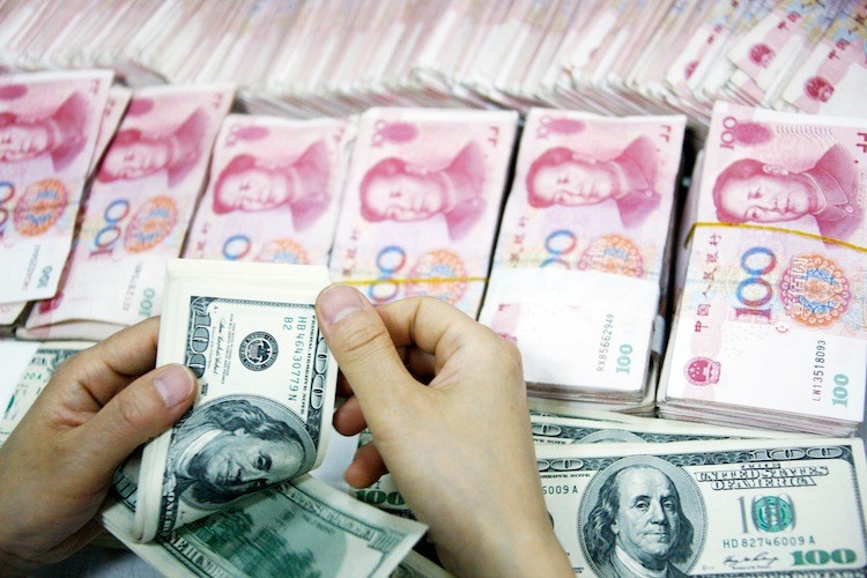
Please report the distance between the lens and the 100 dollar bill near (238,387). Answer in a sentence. In camera coordinates, the 100 dollar bill near (238,387) has a depth of 18.3 inches.
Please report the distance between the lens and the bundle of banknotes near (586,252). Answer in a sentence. In camera coordinates, the bundle of banknotes near (586,252) has a depth of 22.3 inches.
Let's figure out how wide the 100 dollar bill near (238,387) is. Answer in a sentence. A grasp on the 100 dollar bill near (238,387) requires a jaw opening of about 2.7 inches.
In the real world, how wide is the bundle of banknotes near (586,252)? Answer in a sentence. The breadth of the bundle of banknotes near (586,252) is about 3.1 inches.
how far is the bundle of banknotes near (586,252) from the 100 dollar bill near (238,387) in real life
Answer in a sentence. From the 100 dollar bill near (238,387) to the bundle of banknotes near (586,252) it is 7.3 inches.
